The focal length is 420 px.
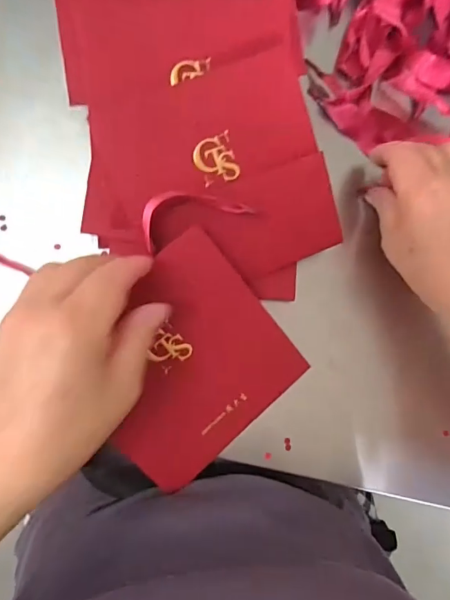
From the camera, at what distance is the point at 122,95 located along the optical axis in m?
0.274

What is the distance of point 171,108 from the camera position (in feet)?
0.915

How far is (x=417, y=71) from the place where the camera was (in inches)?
13.37

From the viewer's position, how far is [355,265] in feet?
1.194

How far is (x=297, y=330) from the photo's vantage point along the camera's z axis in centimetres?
35.6

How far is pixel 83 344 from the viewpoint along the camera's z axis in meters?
0.196

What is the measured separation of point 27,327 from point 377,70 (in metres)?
0.321

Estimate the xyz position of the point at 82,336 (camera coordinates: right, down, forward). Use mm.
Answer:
(-67, 17, 196)

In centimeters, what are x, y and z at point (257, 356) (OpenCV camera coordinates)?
(2.4, 4.2, 30.4)

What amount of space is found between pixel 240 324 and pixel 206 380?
0.155 ft

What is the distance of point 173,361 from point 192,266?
2.64 inches

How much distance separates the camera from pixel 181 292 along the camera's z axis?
0.280 metres

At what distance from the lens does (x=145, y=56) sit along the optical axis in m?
0.275

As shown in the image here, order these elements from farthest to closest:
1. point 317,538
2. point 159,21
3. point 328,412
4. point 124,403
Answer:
point 328,412 > point 159,21 > point 317,538 > point 124,403

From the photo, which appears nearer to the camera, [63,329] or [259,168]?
[63,329]

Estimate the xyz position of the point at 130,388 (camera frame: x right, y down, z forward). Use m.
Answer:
(-0.050, 0.047, 0.220)

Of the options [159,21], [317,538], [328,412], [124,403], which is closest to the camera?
[124,403]

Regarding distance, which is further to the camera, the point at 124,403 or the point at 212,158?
the point at 212,158

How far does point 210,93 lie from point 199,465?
10.28 inches

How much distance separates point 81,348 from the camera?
19.5 centimetres

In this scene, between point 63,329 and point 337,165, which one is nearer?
point 63,329

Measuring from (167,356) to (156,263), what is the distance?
0.066m

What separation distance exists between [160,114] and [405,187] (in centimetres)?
17.3
